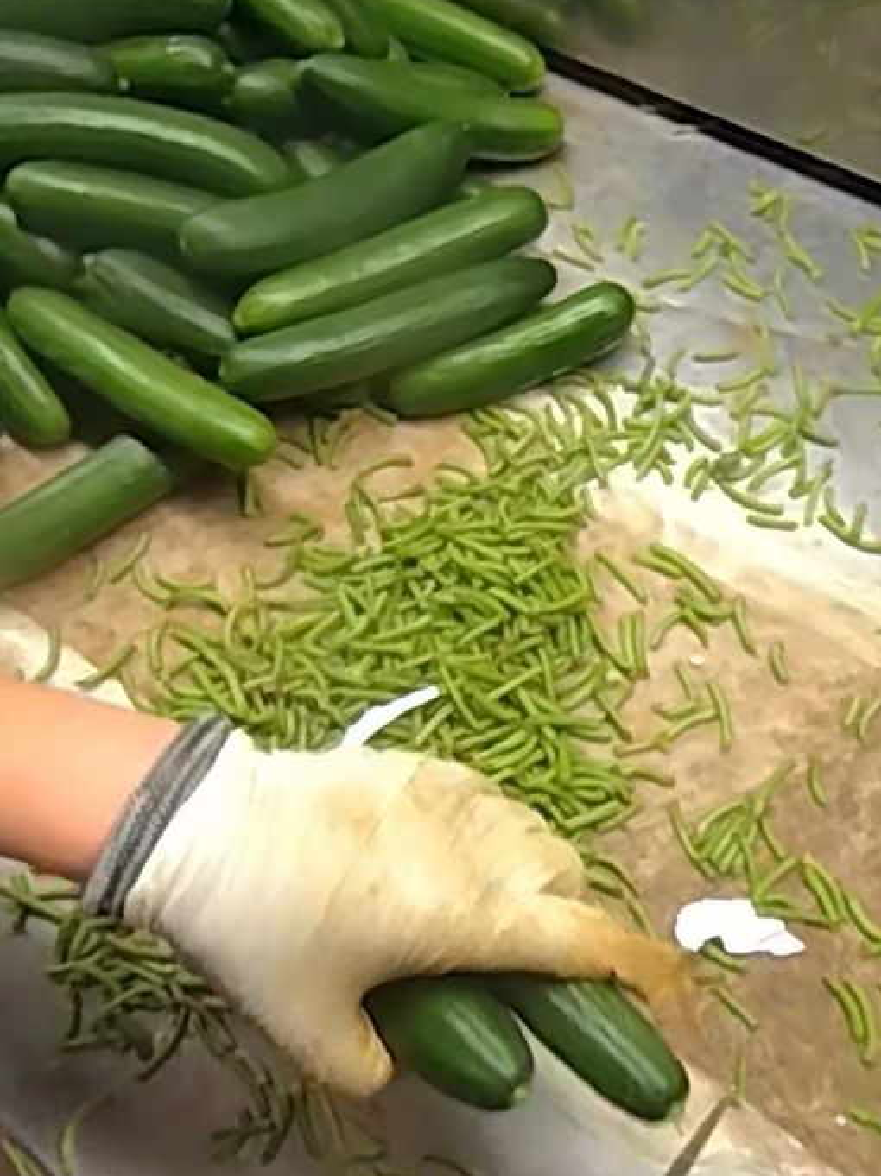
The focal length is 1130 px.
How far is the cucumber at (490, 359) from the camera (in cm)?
51.9
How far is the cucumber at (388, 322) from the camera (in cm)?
49.7
